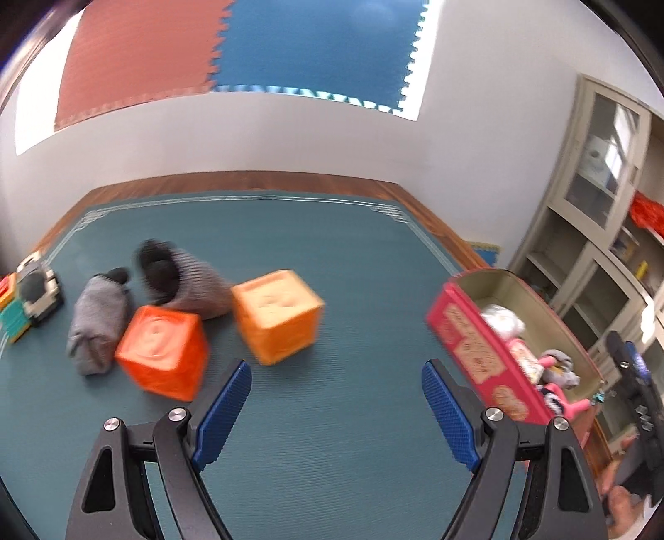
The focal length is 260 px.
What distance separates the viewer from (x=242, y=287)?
0.206 metres

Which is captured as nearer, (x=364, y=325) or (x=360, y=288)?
(x=364, y=325)

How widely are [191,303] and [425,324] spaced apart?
9.84 inches

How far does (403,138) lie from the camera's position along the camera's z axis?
26.14 inches

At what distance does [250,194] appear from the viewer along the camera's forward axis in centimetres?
48.4

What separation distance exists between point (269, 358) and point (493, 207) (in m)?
1.134

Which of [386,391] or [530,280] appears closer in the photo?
[386,391]

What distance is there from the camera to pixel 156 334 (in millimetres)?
153

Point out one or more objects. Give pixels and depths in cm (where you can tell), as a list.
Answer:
- lighter orange cube (275, 315): 19.5 cm
- red-orange cube (164, 353): 14.6 cm
- pink tin box (482, 353): 22.3 cm
- grey rolled sock (97, 323)
- dark cuff (159, 275): 15.9 cm
- teal mat (333, 257): 35.9 cm

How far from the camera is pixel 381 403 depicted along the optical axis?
0.207 m

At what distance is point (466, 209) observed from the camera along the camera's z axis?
0.909 meters

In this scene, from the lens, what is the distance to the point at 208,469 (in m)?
0.135

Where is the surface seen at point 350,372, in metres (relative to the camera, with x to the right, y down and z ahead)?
(0.013, 0.073, 0.227)

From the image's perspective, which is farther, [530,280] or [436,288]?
[530,280]

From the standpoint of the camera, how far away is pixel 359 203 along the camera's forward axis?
538 mm

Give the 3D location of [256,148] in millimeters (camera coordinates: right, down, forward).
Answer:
(-215, -390, 590)

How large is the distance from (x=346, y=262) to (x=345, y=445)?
243 mm

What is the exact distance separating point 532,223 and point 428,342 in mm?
1341
